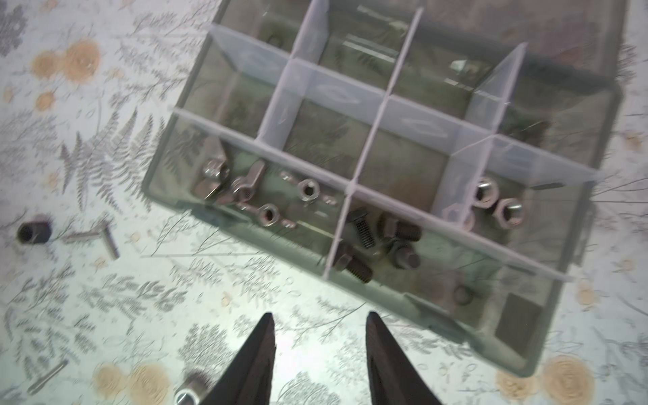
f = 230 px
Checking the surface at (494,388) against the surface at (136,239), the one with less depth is the surface at (494,388).
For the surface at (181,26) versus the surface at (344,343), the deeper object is the surface at (181,26).
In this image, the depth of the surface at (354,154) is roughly 21 centimeters.
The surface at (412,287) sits 20 centimeters from the camera.
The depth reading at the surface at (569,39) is 21 centimeters.
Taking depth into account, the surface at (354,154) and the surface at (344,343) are 16 centimeters apart.
